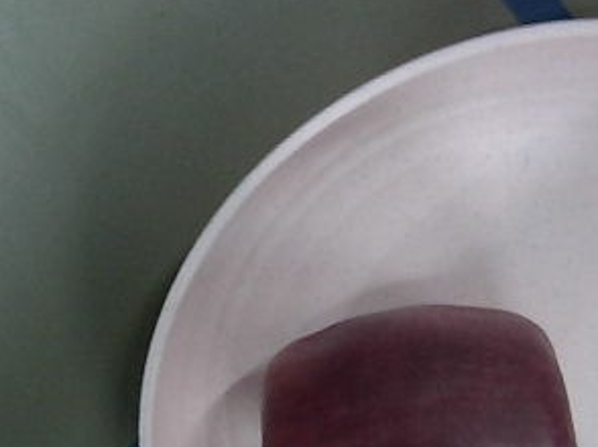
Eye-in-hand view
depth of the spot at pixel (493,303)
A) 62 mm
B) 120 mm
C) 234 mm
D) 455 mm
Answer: C
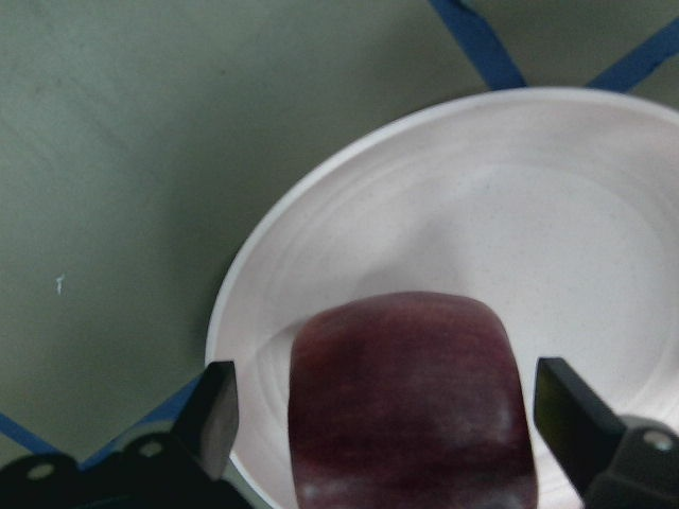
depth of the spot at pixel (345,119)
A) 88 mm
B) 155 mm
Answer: B
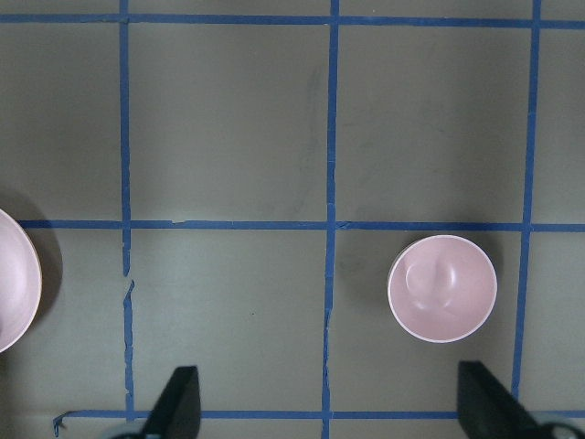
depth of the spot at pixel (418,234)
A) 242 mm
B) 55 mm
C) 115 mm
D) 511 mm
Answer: D
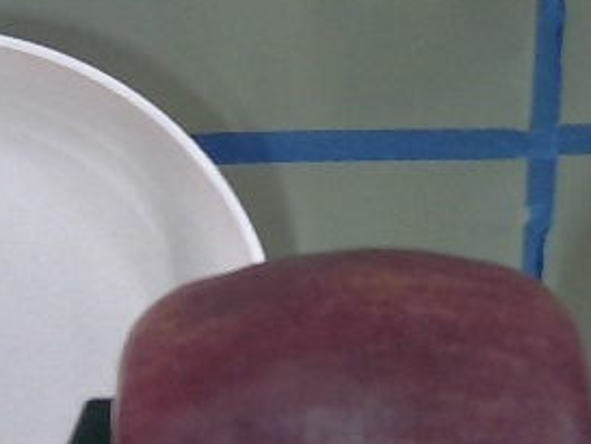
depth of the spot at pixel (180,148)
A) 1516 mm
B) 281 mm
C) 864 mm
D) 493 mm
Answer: B
